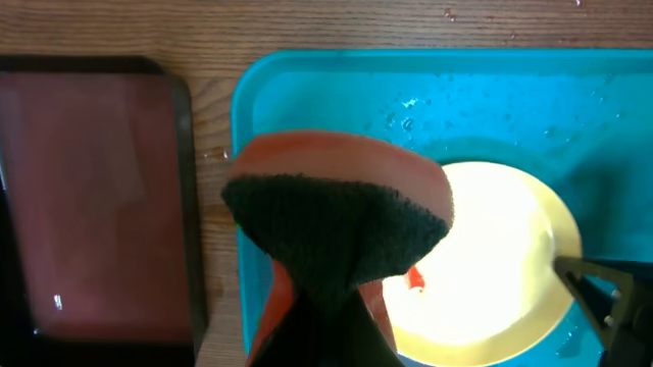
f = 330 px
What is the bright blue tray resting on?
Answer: The brown table
Who's closer to the camera, the spot seen at (337,215) or pixel (400,311)?
Answer: The spot seen at (337,215)
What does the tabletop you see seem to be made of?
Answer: It seems to be made of wood.
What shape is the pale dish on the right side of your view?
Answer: It is round.
Is pixel (311,38) less than 20 inches away from where the picture was taken? Yes or no?
Answer: Yes
I'd like the distance from the camera to the plate seen at (490,266). Answer in inches.
Answer: About 11.5 inches
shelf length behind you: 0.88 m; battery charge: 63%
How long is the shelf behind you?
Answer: The shelf behind me is 0.88 m long.
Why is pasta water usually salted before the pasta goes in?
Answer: Salting the water seasons the pasta as it cooks.
